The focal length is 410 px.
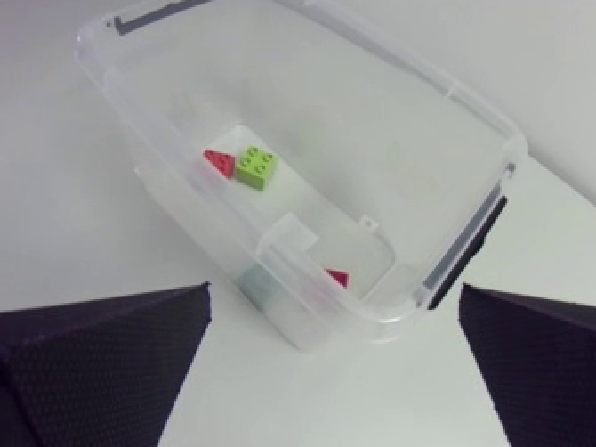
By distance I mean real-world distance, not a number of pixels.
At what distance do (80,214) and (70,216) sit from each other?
12 mm

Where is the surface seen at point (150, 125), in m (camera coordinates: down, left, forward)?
(-0.051, 0.081, 0.204)

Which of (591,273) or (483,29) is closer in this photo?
(591,273)

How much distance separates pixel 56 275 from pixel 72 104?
0.224 meters

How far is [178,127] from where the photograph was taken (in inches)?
15.08

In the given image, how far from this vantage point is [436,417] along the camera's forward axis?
305 millimetres

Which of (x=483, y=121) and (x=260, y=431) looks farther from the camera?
(x=260, y=431)

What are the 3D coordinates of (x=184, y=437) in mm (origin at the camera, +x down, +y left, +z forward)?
(164, 90, 272)

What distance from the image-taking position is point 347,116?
1.157ft

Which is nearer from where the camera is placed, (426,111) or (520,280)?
(426,111)

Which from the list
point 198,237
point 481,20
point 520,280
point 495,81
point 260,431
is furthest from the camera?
point 495,81

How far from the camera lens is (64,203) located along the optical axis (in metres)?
0.357

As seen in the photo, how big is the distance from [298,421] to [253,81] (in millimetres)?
323

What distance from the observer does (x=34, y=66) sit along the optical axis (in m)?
0.450

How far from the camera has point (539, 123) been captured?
0.475m

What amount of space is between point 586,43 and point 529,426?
1.617ft

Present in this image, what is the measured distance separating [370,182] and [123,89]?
0.786 ft

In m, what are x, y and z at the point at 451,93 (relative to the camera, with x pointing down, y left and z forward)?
(-0.093, -0.109, 0.266)

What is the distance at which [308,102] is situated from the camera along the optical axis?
374 mm

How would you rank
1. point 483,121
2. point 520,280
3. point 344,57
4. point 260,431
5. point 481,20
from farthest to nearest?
1. point 481,20
2. point 520,280
3. point 344,57
4. point 260,431
5. point 483,121

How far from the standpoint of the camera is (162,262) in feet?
1.136

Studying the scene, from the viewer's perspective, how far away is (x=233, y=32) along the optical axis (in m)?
0.345

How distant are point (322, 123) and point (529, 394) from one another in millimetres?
337
